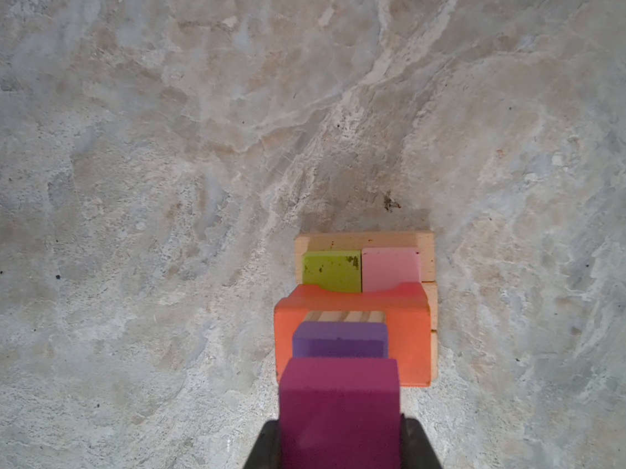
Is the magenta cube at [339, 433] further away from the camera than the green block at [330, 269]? nope
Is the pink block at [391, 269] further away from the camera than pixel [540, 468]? nope
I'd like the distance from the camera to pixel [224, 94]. about 21.8 cm
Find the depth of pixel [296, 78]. about 21.0 cm
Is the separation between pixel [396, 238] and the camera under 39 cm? yep
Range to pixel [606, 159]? about 18.6 cm
